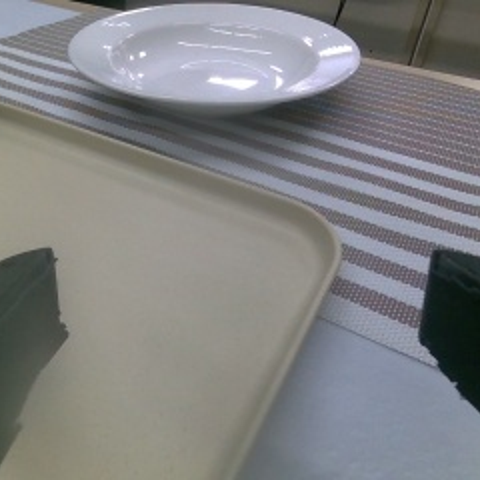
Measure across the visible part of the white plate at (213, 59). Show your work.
Actual size ≈ 19.5 cm
Opposite edges: (73, 60), (359, 60)
Size in the image = 359 − 73 = 286 px
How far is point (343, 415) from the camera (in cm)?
14.4
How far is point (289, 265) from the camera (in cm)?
19.1
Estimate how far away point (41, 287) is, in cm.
8.1
